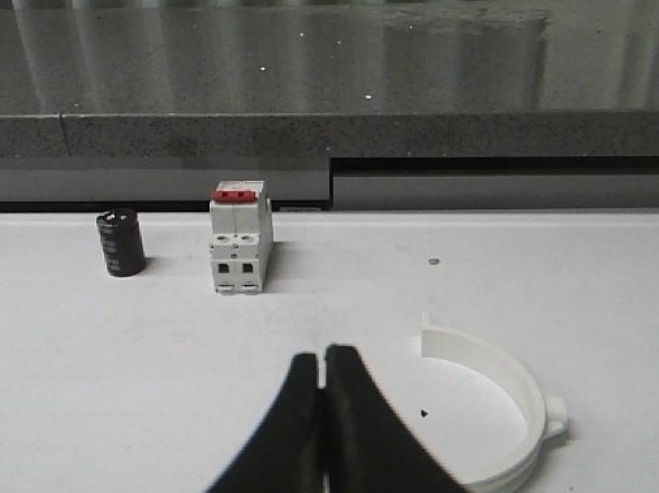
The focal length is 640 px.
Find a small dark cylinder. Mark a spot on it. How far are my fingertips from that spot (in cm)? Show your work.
Where the fingertips would meet: at (335, 400), depth ≈ 11.7 cm
Small dark cylinder: at (119, 229), depth ≈ 48.3 cm
Ahead = object depth - fingertip depth = 48.3 - 11.7 = 36.6 cm
Right of the fingertips ≈ -15.3 cm
Down from the fingertips ≈ -2.8 cm
Straight-line distance = sqrt(ahead^2 + right^2 + down^2) = sqrt(36.6^2 + (-15.3)^2 + (-2.8)^2) = 39.8 cm
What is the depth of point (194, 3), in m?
1.07
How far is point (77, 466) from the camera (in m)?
0.34
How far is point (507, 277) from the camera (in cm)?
48.1
